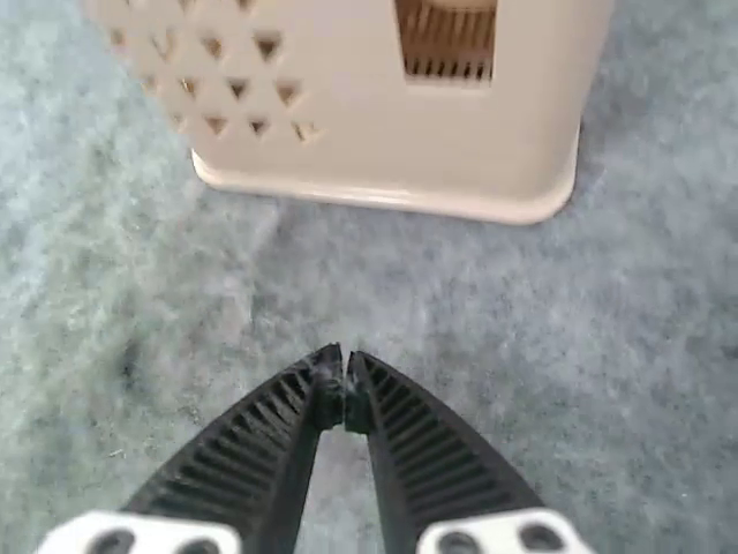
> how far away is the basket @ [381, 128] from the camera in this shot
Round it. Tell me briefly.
Judging by eye, the basket @ [381, 128] is 15cm from the camera.
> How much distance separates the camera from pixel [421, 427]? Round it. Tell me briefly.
Looking through the camera, pixel [421, 427] is about 10cm away.
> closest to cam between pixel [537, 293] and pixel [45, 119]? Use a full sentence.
Of pixel [537, 293] and pixel [45, 119], the camera is closer to pixel [537, 293].
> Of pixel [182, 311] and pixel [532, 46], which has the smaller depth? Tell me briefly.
Depth-wise, of pixel [182, 311] and pixel [532, 46], the nearer is pixel [532, 46].
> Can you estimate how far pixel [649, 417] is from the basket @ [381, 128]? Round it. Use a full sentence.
A straight line from the basket @ [381, 128] to pixel [649, 417] would be 11cm long.
